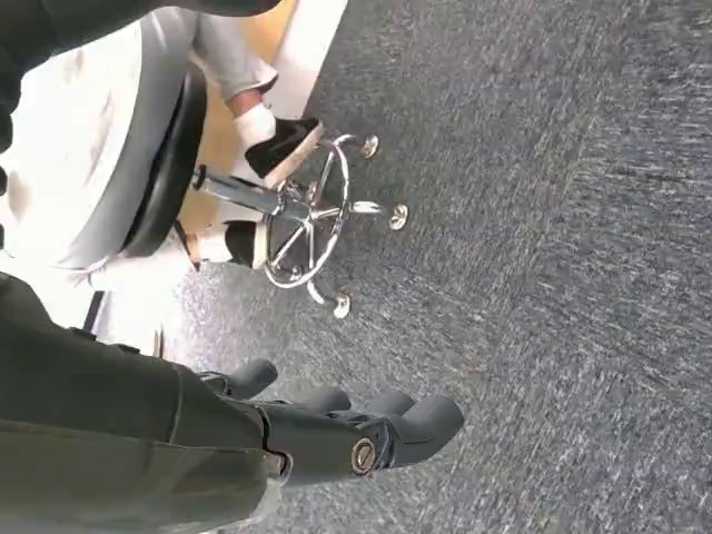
From the lens, the spot at (x=223, y=235) is about 41.1 inches away.
In the real scene, the spot at (x=237, y=246) and the spot at (x=223, y=235) are separated by 1.6 inches, point to point.
From the lens, the spot at (x=237, y=246) is about 41.2 inches away.
The distance from the camera to the spot at (x=319, y=494) is 38.2 inches.
